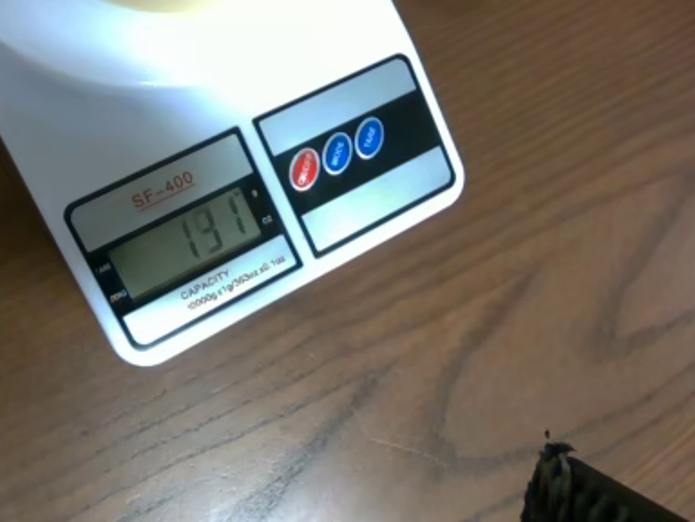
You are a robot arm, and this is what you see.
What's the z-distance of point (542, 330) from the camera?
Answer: 27.0 centimetres.
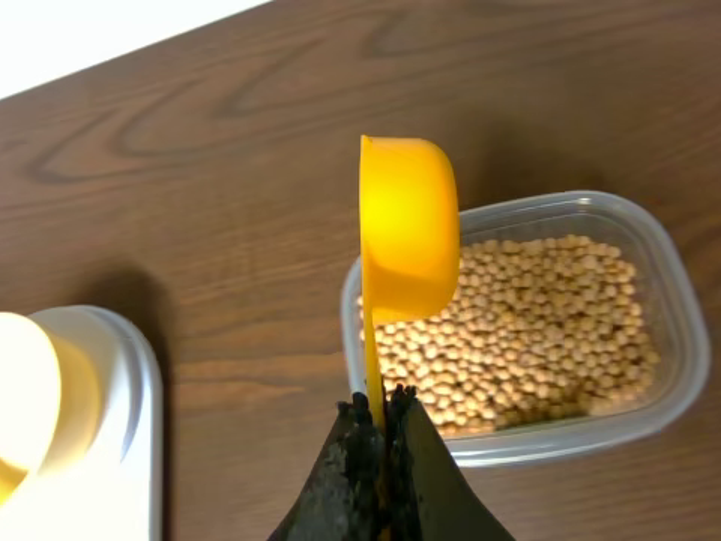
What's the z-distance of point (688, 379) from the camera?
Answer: 20.2 centimetres.
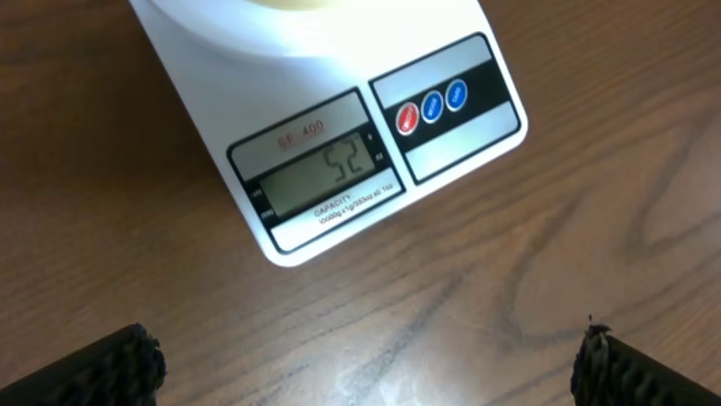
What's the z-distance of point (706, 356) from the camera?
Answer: 26.2 centimetres.
